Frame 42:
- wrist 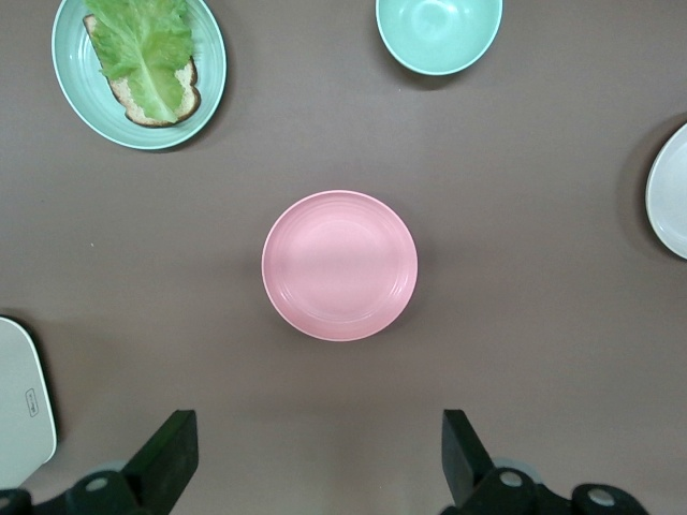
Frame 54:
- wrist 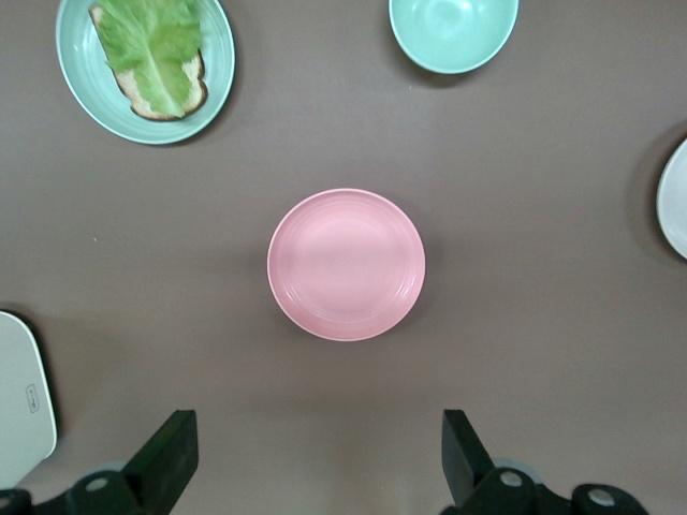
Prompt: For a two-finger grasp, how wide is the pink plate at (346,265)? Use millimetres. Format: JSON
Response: {"answer_mm": 198}

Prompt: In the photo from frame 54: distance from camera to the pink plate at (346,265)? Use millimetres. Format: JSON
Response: {"answer_mm": 547}

